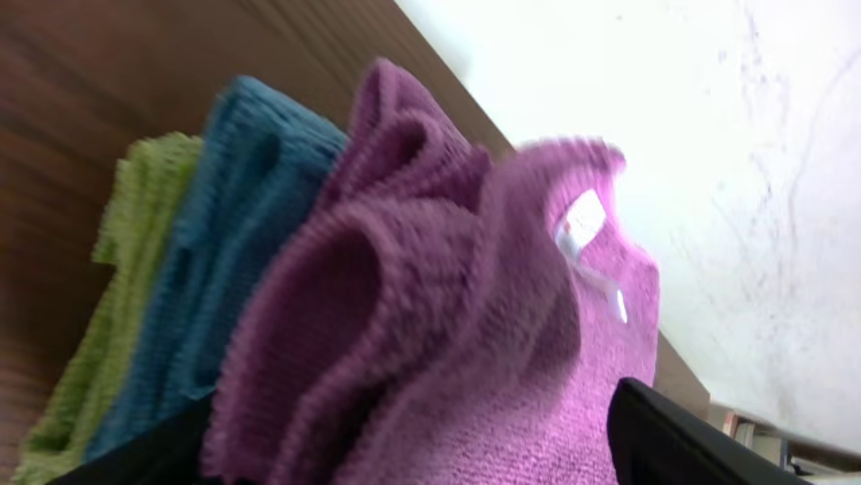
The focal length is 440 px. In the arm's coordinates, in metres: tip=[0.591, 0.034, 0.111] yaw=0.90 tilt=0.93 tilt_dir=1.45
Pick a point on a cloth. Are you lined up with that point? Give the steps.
Cloth: pixel (156, 166)
Spot straight below the gripper: (205, 321)
Error right in the image: about -0.032 m
Error up in the image: about 0.053 m
Image right, in the arm's axes = (cos(yaw), sin(yaw)) = (cos(0.90), sin(0.90)) = (0.622, 0.783)
Image up, in the arm's axes = (-sin(yaw), cos(yaw)) = (-0.783, 0.622)
Move = error right * image right + error up * image up = -0.032 * (0.622, 0.783) + 0.053 * (-0.783, 0.622) = (-0.061, 0.008) m
New position = tip + move = (0.591, 0.034) + (-0.061, 0.008) = (0.530, 0.042) m
Distance to move = sqrt((-0.061)^2 + 0.008^2) = 0.062 m
Lined up (within 0.02 m)? 0.062 >= 0.02, so no
